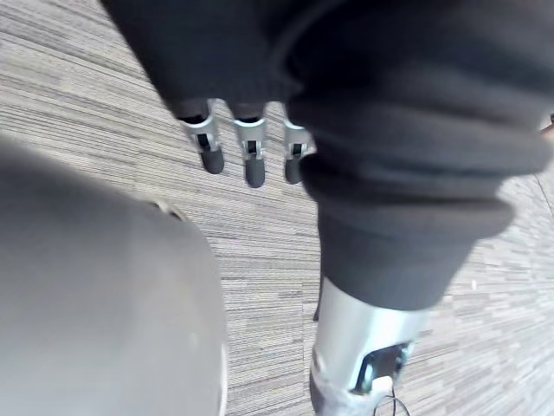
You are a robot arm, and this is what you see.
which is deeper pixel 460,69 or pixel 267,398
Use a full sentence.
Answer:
From the camera's viewpoint, the farther of pixel 460,69 and pixel 267,398 is pixel 267,398.
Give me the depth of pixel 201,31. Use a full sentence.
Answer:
From where the picture was taken, pixel 201,31 is about 6.6 cm away.
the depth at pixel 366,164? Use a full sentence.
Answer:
The image puts pixel 366,164 at a depth of 5.8 cm.
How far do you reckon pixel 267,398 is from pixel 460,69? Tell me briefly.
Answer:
Straight-line distance, pixel 267,398 to pixel 460,69: 75.5 cm.
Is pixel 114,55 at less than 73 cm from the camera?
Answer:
Yes
